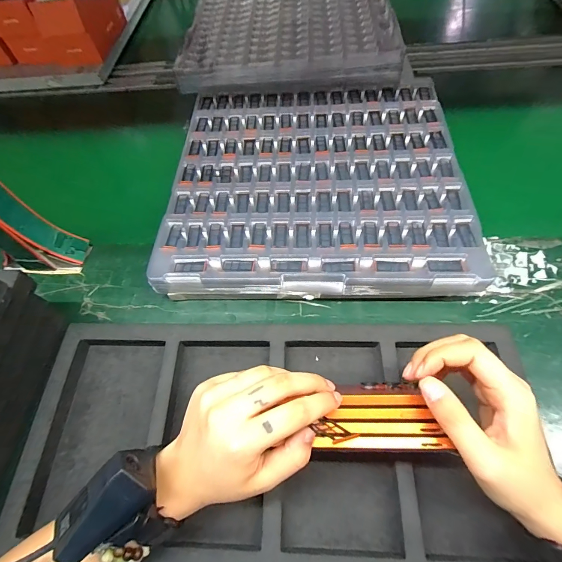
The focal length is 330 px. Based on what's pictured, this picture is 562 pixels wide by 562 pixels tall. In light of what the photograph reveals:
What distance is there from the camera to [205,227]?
0.428 metres

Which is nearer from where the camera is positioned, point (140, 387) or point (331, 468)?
point (331, 468)

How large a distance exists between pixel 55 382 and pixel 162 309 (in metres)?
0.135

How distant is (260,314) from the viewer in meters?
0.413

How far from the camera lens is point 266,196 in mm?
452

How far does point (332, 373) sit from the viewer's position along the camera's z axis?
355 millimetres

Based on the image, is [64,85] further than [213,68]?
Yes

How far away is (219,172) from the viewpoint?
18.90 inches

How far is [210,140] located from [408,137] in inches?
11.80

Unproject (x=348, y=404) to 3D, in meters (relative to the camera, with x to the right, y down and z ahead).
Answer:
(0.051, 0.093, 0.250)

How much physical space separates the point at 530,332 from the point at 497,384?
0.682ft

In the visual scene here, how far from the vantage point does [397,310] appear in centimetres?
40.2

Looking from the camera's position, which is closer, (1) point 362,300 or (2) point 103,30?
(1) point 362,300

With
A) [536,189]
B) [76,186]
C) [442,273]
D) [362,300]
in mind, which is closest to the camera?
[442,273]

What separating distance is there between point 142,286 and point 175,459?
0.250m

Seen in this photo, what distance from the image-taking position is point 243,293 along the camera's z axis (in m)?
0.391

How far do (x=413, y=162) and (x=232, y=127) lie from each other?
28.3 centimetres

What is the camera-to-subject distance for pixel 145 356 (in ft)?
1.269

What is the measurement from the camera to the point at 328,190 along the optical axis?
1.462 feet

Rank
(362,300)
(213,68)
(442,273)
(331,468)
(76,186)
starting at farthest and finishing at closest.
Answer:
(76,186), (213,68), (362,300), (442,273), (331,468)

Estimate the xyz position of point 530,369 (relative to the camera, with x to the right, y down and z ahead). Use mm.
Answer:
(265, 95, 353)

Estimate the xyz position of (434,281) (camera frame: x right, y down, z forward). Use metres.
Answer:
(0.170, 0.001, 0.367)

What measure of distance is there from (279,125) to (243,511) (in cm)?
50.9
